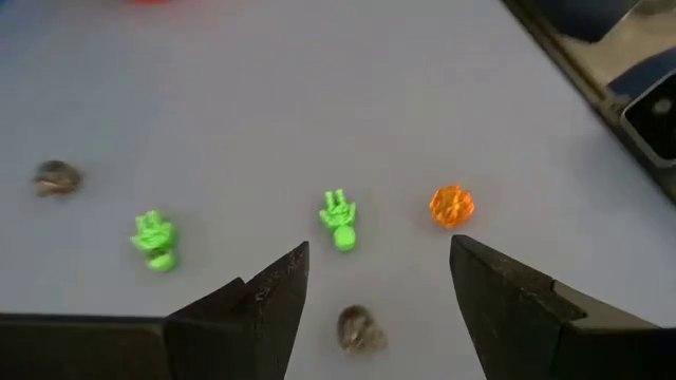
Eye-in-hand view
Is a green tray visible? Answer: No.
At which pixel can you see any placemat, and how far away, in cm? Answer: This photo doesn't show any placemat.
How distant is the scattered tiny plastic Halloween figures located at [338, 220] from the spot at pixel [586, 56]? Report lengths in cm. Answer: 23.4 centimeters.
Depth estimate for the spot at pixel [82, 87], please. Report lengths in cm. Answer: 25.0 centimeters.
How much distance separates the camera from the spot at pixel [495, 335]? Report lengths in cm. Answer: 7.9 centimeters.
